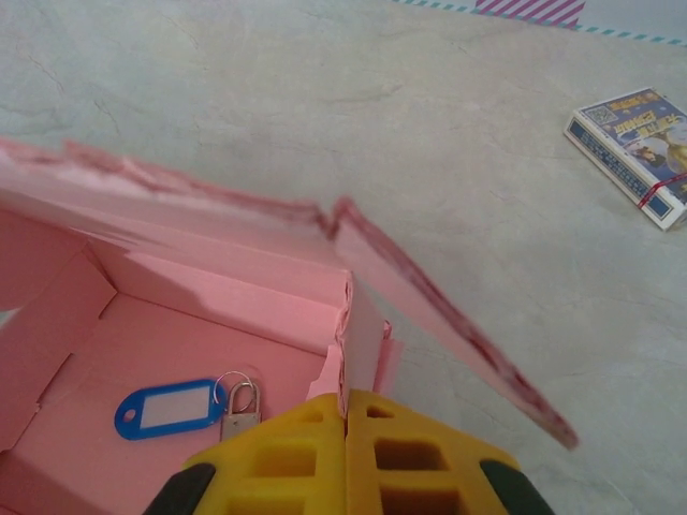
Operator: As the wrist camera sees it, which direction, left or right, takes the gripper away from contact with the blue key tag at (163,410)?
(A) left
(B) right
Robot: B
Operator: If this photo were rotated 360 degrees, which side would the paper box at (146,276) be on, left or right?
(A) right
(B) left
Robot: B
